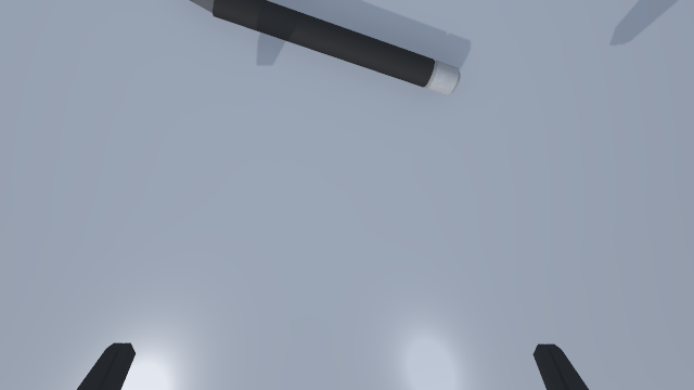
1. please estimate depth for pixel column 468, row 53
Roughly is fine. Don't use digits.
thirteen centimetres
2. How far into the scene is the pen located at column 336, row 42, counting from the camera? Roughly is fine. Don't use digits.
twelve centimetres
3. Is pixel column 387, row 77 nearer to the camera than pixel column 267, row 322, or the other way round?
pixel column 387, row 77
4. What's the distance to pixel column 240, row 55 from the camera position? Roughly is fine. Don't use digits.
thirteen centimetres
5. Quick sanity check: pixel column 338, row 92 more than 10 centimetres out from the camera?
yes
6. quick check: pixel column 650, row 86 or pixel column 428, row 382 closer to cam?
pixel column 650, row 86
